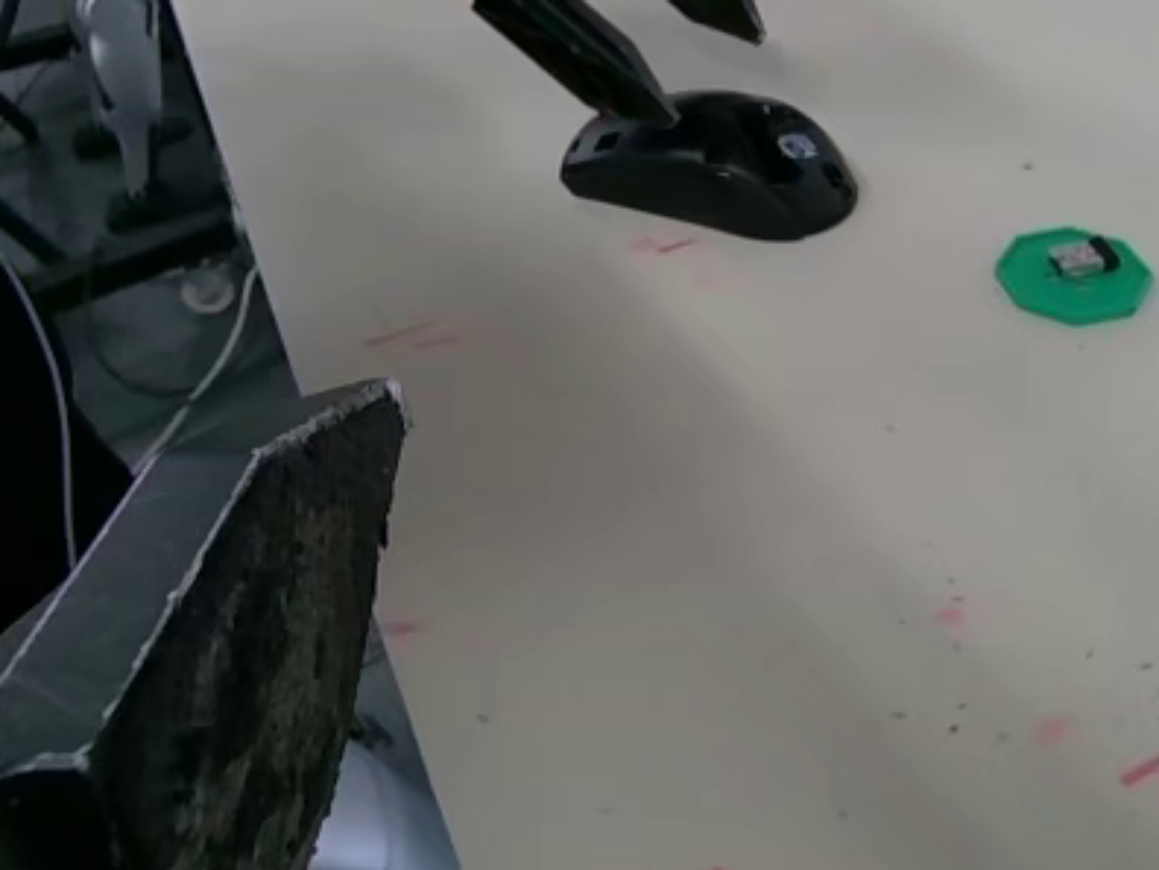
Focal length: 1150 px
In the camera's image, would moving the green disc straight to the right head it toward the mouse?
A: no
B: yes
A: no
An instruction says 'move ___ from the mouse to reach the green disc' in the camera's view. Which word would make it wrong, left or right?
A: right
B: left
B: left
